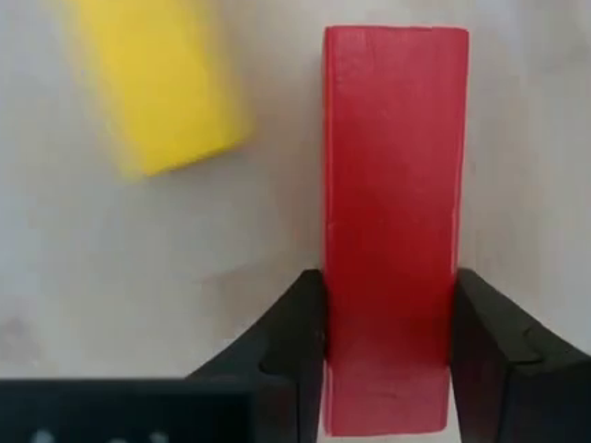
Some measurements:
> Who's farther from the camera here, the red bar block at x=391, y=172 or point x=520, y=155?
point x=520, y=155
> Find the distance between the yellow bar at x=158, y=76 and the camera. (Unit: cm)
10.0 cm
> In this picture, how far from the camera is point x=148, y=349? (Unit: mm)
123 mm
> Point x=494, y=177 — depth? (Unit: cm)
11.9 cm
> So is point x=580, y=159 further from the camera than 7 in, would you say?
no
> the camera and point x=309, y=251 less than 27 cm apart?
yes
